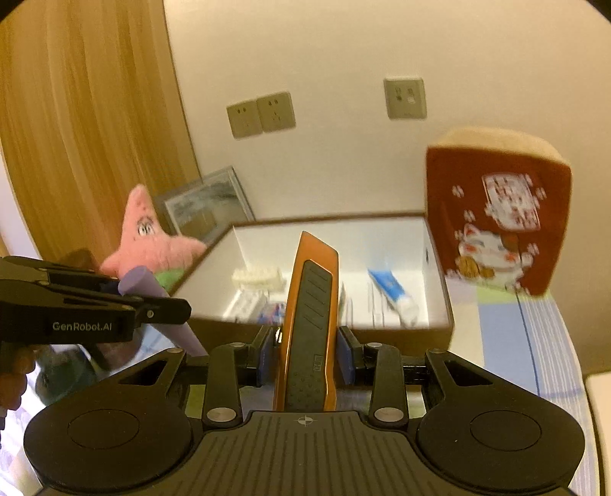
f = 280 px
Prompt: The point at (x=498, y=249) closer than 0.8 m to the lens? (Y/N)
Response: Y.

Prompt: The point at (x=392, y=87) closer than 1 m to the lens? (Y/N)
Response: Y.

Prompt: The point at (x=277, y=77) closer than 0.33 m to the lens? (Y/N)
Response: N.

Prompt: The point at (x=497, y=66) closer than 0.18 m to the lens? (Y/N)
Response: N.

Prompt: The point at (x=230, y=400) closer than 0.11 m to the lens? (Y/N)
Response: Y.

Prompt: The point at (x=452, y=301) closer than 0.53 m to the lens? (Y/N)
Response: Y.

